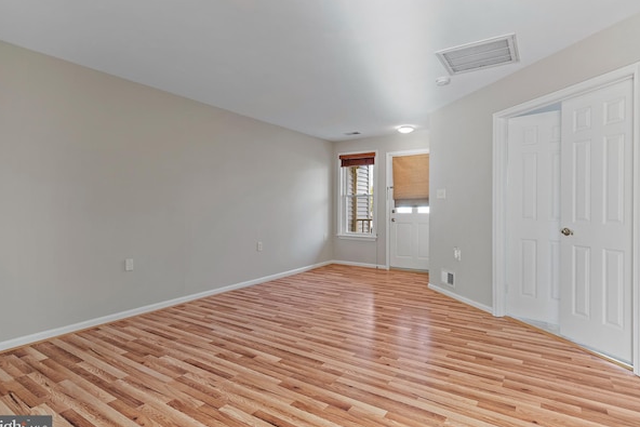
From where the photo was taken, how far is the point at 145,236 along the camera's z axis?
3.81 metres

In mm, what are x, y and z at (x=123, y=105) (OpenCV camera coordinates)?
(-2080, -1147, 3594)

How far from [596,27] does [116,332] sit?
15.7 feet

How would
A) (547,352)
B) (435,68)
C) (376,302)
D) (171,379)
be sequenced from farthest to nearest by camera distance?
1. (376,302)
2. (435,68)
3. (547,352)
4. (171,379)

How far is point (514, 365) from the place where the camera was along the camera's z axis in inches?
98.0

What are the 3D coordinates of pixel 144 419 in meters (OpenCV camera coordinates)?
(-0.96, 1.13, 1.88)

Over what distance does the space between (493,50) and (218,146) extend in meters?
3.41

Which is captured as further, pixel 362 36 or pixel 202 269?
pixel 202 269

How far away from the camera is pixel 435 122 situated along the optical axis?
15.6 feet

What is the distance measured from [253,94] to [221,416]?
11.0 feet

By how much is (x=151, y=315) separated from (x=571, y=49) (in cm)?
475

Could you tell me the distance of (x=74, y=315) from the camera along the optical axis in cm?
323

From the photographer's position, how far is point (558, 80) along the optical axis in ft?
9.61

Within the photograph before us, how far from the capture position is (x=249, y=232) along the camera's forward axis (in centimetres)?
512

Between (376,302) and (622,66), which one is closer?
(622,66)

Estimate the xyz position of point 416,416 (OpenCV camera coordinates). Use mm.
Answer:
(536, 1124, 1882)

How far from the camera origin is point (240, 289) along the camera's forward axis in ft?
16.1

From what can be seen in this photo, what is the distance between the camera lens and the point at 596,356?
265 centimetres

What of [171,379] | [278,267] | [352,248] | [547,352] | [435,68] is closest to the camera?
[171,379]

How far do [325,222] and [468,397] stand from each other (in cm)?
491

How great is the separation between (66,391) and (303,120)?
425 centimetres

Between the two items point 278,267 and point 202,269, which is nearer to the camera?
point 202,269

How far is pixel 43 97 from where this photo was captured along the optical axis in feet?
9.95
